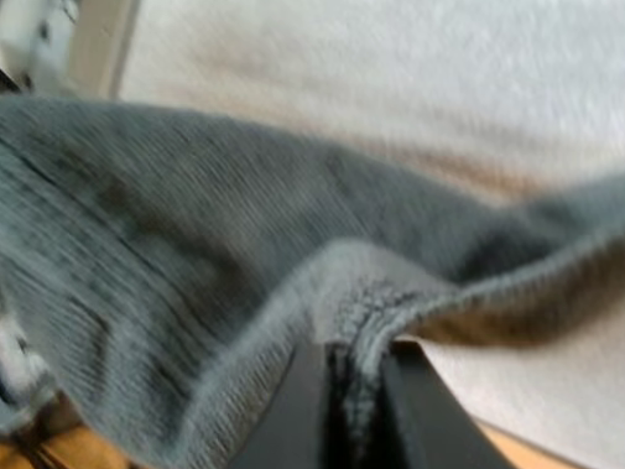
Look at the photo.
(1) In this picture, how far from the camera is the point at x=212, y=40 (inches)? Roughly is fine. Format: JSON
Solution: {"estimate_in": 25}
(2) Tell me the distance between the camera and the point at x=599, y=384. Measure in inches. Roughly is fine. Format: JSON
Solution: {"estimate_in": 16}
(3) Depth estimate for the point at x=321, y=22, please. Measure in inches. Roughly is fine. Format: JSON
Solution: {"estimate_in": 22}
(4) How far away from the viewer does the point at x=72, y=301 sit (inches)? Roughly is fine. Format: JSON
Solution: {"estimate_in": 6}
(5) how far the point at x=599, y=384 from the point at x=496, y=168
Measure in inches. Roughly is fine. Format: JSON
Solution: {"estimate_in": 5}
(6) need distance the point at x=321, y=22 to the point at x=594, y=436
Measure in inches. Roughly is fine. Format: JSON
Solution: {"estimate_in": 13}
